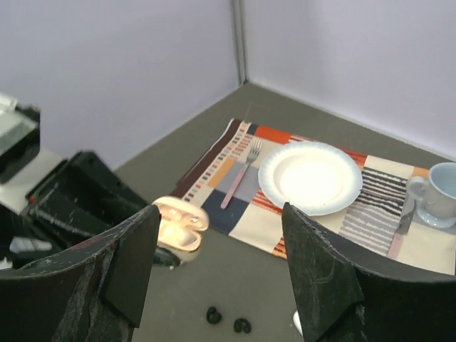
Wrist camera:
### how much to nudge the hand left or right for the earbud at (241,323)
0.025 m right

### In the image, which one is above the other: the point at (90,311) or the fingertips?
the fingertips

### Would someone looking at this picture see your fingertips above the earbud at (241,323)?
yes

